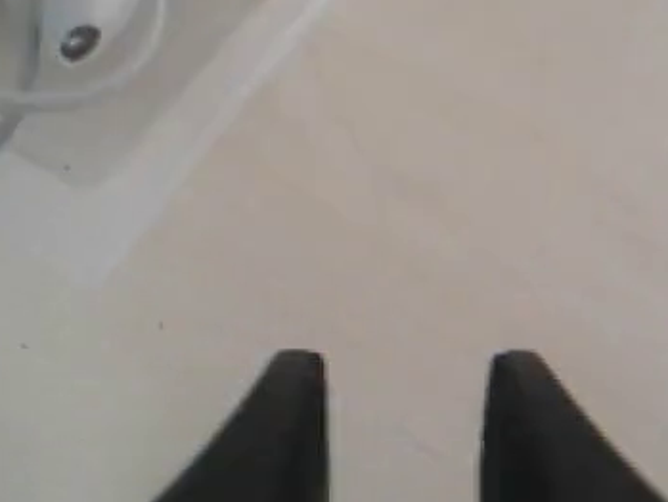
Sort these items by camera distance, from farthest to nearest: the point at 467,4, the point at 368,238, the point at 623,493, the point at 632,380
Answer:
the point at 632,380, the point at 368,238, the point at 467,4, the point at 623,493

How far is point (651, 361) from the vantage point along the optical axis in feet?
0.589

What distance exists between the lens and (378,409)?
0.622 ft

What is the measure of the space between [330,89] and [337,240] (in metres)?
0.030

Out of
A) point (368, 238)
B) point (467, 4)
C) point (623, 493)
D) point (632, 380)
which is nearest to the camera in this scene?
point (623, 493)

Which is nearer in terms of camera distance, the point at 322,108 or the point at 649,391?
the point at 322,108

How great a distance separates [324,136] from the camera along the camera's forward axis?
0.149 m

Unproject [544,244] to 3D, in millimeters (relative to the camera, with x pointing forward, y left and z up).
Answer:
(161, -36, 1)

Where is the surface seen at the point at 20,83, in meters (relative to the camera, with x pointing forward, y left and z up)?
(0.144, 0.047, 0.025)

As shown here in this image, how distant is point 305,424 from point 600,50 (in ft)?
0.244

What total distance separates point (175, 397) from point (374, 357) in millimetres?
39

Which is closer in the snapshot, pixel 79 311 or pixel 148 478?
pixel 79 311

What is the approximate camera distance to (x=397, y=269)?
6.55 inches

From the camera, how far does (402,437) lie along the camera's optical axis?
19.5 cm

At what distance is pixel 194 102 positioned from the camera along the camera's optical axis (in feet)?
0.477

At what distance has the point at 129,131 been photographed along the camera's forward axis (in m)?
0.149

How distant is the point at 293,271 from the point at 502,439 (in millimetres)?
69

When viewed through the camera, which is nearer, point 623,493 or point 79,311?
point 623,493

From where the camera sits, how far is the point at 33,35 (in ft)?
0.457

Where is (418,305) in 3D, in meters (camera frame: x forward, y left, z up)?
(0.172, -0.015, -0.010)

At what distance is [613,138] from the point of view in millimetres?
147

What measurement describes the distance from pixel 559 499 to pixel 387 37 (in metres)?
0.076

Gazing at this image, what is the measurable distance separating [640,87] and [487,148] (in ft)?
0.084
